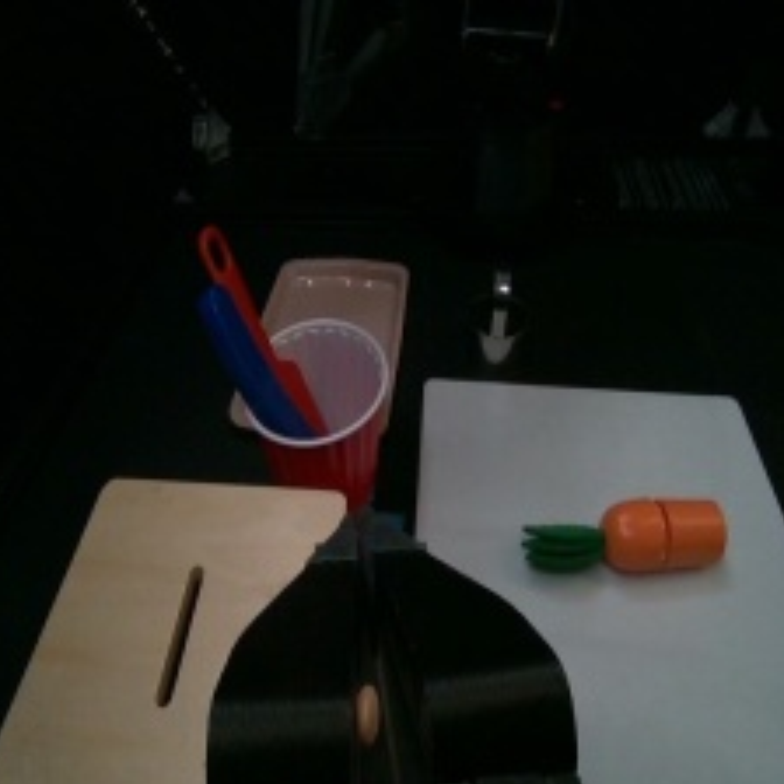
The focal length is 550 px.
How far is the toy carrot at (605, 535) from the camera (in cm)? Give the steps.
Real size ≈ 12.3 cm
Opposite edges: (526, 535), (726, 535)
Size in the image = 726 − 526 = 200 px
Depth = focal length × real size / size in the image = 550 × 12.3 / 200 = 33.8 cm
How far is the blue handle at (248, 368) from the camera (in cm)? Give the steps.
Real size ≈ 2.3 cm
Opposite edges: (231, 379), (264, 359)
Size in the image = √((264 − 231)² + (379 − 359)²) = 39 px
Depth = focal length × real size / size in the image = 550 × 2.3 / 39 = 32.4 cm
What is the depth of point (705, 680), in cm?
33.3
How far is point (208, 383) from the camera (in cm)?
53.1
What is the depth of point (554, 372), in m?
0.504
